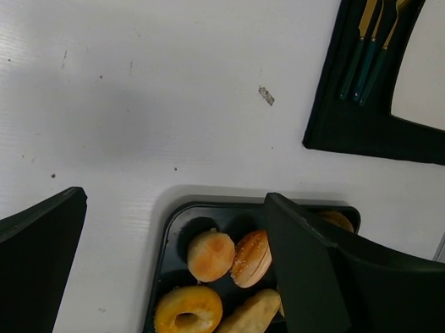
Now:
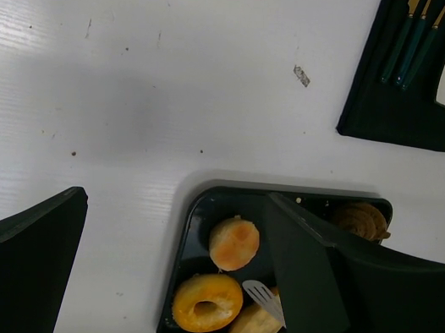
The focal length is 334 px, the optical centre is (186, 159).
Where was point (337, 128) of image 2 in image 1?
[302, 142]
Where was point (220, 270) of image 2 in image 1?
[199, 282]
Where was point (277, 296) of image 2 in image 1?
[258, 303]
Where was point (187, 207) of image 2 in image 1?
[164, 222]
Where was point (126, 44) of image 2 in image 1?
[100, 72]
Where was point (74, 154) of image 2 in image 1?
[53, 176]
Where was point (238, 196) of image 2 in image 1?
[213, 210]
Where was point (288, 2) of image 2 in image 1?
[249, 30]
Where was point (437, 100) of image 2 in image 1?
[392, 113]
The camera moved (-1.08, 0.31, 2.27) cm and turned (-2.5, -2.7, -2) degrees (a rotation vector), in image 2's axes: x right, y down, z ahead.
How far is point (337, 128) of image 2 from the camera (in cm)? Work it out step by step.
Match in image 1: (302, 142)
Lens distortion: small
Without the rotation = (302, 142) rotated by (2.5, 2.7, 2) degrees = (321, 131)
Parallax in x = 321 - 337 = -16 px
Pixels from centre = 321 - 186 = 135 px
Depth = (focal length * move right - pixels from centre * move ahead) / parallax = (334 * (-1.08) - 135 * 2.27) / (-16) = (-360.72 - 306.45) / (-16) = -667.17 / (-16) = 41.7 cm
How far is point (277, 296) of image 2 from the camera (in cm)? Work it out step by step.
Match in image 1: (258, 303)
Lens distortion: small
Without the rotation = (258, 303) rotated by (2.5, 2.7, 2) degrees = (268, 290)
Parallax in x = 268 - 277 = -9 px, too small to triangulate
Depth by eye: about 46.9 cm
